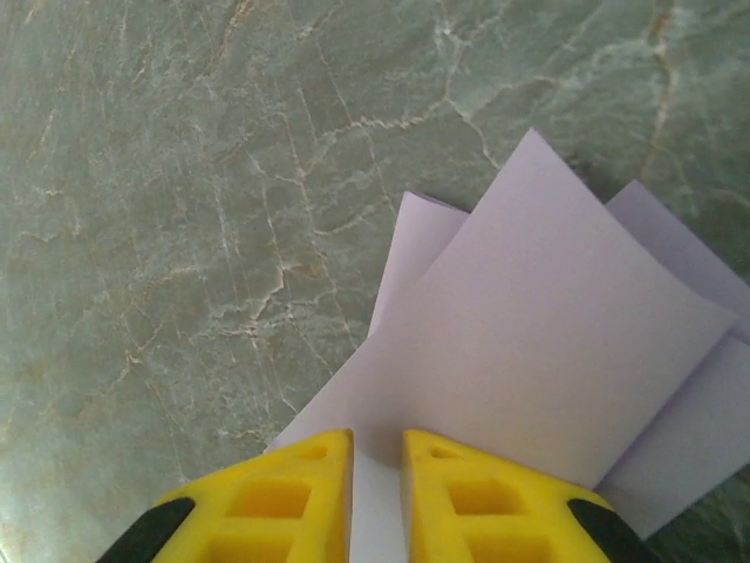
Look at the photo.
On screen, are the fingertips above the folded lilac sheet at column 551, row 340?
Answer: No.
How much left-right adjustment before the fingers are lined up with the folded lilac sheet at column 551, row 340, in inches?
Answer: Right 1.0 inches.
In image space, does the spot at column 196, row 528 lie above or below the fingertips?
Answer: Below.
